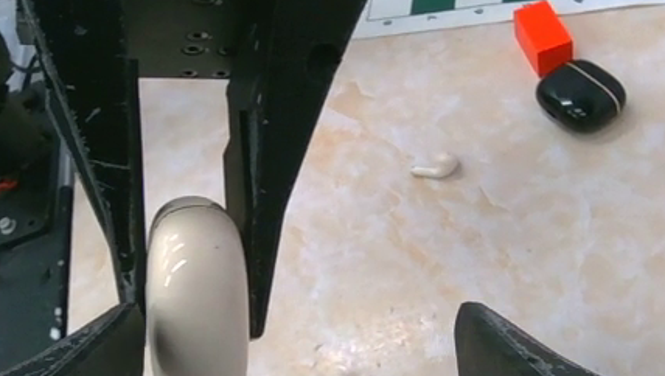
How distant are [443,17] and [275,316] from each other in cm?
28.0

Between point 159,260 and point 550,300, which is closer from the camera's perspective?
point 159,260

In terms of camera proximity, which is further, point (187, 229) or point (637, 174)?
point (637, 174)

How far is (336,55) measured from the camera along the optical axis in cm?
15.0

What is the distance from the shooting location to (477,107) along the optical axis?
483 mm

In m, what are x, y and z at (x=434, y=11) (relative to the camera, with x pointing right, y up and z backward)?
(0.082, 0.143, -0.559)

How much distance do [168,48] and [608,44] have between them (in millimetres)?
387

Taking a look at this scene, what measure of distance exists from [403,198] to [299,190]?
7.9 centimetres

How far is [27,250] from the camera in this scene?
1.734 ft

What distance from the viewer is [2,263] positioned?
0.528 meters

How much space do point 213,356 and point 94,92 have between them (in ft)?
0.201

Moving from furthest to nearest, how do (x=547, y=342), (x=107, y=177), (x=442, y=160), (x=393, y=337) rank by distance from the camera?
1. (x=442, y=160)
2. (x=393, y=337)
3. (x=547, y=342)
4. (x=107, y=177)

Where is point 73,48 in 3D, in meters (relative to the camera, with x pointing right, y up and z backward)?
(-0.051, 0.027, -0.133)

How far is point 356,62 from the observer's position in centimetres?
55.1

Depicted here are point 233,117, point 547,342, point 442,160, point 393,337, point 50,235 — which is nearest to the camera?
point 233,117

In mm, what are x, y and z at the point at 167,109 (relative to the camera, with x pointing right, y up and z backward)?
(-145, 68, -589)

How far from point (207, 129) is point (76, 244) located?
13.9 centimetres

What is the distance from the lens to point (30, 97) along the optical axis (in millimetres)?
631

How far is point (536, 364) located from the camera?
4.14 inches

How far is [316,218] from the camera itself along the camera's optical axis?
0.466m

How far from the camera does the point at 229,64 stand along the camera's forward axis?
198 millimetres

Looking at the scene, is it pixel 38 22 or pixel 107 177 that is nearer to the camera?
pixel 38 22

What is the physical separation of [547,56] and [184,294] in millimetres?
389
